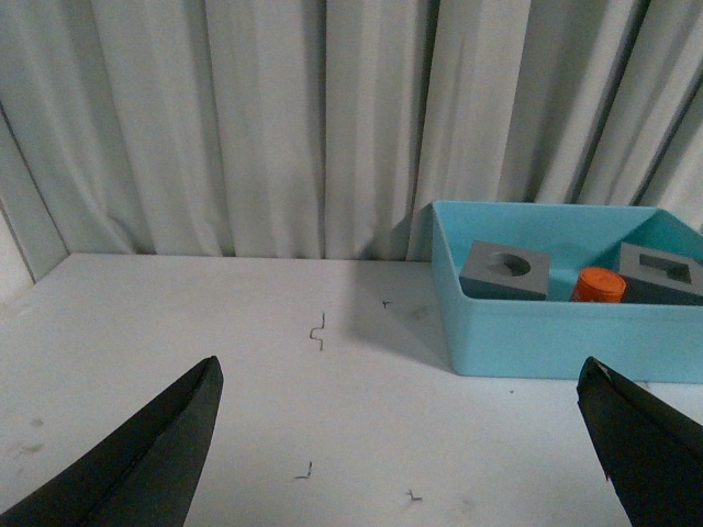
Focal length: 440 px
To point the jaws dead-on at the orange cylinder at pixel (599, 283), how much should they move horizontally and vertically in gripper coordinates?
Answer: It's 0.249 meters right and 0.169 meters down.
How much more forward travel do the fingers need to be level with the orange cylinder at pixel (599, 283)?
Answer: 0.307 meters.
